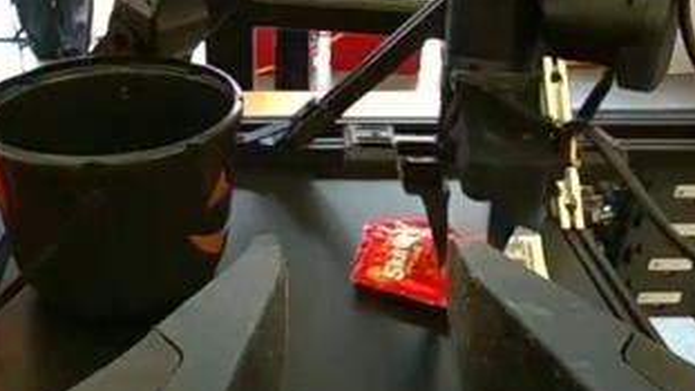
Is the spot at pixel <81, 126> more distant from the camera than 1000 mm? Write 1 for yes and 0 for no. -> 0
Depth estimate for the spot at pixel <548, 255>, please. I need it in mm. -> I'd say 579 mm.
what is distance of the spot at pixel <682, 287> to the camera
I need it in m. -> Estimated at 0.782 m.
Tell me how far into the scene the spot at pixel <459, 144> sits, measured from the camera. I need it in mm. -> Approximately 445 mm.
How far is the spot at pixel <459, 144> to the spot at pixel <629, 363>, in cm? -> It's about 38.0 cm.
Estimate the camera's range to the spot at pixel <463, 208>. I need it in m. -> It's roughly 0.628 m from the lens.
